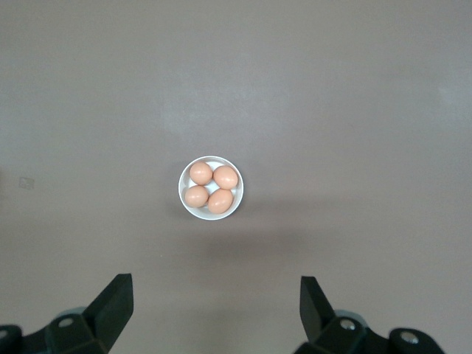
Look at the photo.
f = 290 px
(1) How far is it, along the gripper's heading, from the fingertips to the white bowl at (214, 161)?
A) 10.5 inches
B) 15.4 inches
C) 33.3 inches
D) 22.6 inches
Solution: B
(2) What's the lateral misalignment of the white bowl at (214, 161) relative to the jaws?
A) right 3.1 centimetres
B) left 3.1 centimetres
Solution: B
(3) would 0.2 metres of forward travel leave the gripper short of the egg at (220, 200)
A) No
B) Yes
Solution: B
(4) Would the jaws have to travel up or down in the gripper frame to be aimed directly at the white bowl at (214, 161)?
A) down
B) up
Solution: B
